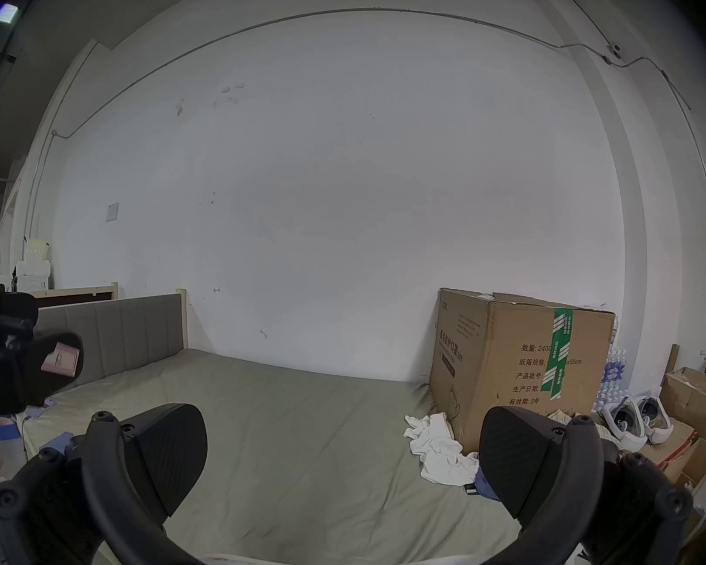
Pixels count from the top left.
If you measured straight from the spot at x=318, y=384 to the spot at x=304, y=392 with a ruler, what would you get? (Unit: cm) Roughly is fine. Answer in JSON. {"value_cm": 11}
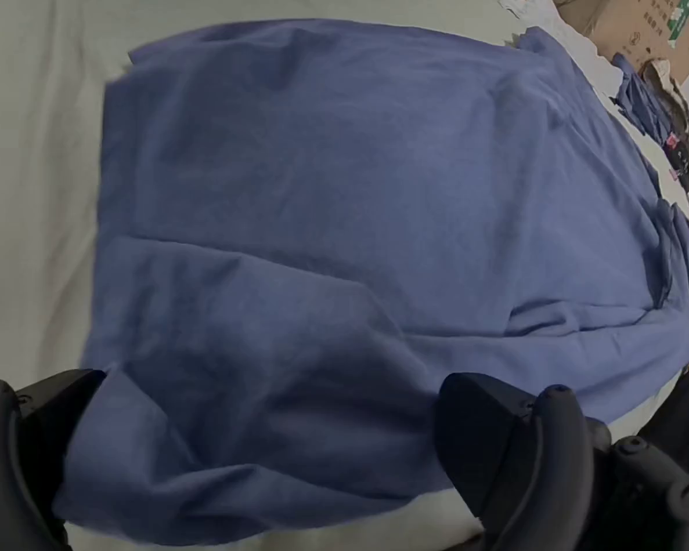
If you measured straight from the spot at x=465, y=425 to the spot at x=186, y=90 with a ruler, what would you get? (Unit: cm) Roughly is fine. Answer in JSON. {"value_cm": 20}
